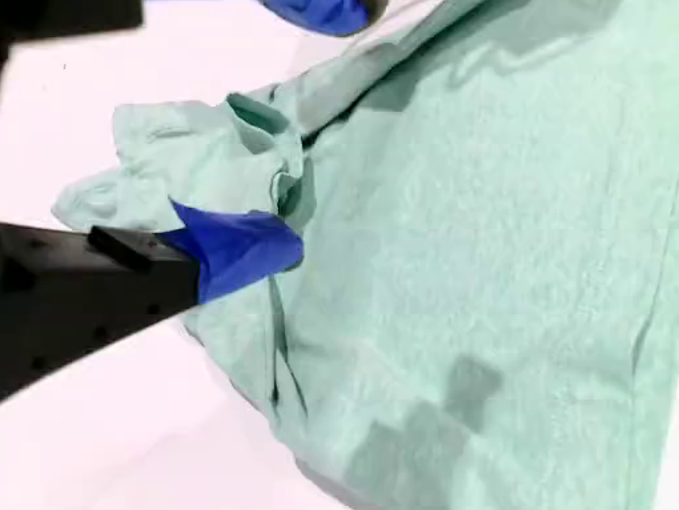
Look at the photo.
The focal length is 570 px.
quick check: the point at (x=314, y=485) or the point at (x=137, y=508) closer to cam?
=> The point at (x=314, y=485)
Say the depth of the point at (x=137, y=489). [cm]
=> About 20.5 centimeters
Tell me how far into the scene the point at (x=310, y=481) sits, measured from the camera. [cm]
=> About 17.0 centimeters
How far is it from the point at (x=314, y=485) over to the point at (x=137, y=508) (cm)?
=> About 7.4 centimeters
